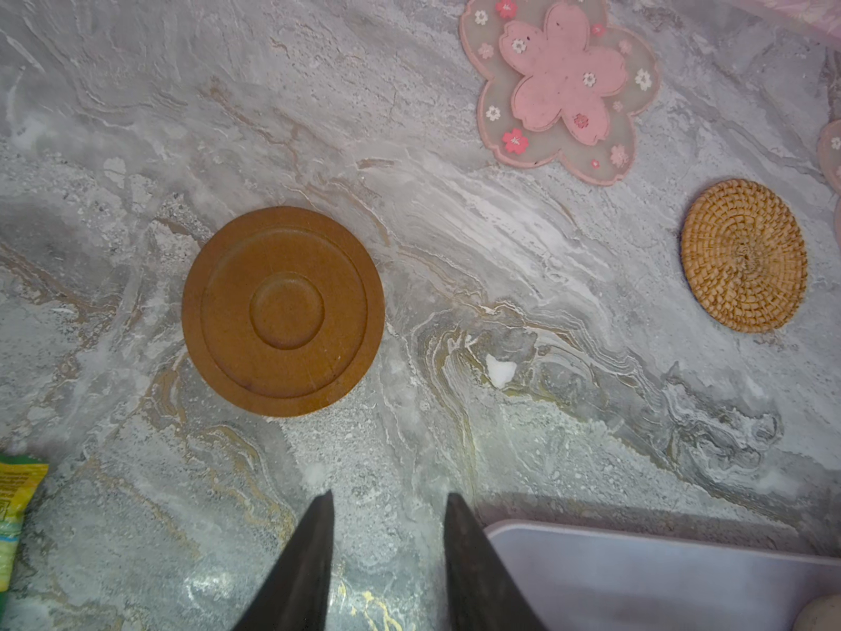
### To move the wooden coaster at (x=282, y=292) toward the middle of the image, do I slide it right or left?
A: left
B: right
B

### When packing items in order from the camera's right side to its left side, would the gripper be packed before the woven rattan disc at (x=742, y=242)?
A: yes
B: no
B

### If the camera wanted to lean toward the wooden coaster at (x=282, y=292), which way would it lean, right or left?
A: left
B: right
A

